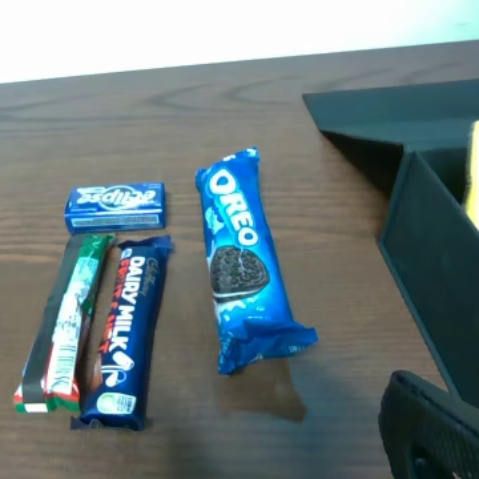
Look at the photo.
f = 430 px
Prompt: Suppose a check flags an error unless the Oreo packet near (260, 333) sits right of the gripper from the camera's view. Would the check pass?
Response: Yes

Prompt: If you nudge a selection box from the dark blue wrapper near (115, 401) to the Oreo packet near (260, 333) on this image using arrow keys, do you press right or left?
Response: Right

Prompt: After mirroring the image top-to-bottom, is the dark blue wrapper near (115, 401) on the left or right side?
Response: Left

